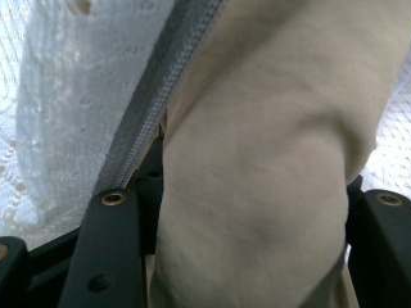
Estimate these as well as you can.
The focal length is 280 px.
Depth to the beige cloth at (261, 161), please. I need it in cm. 6.4
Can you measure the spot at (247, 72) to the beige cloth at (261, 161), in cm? 2.1
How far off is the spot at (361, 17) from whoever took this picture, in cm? 6.5
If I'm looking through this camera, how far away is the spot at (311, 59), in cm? 6.4
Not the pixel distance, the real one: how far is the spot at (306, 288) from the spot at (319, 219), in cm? 1.5
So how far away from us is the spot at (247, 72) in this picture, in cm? 6.6
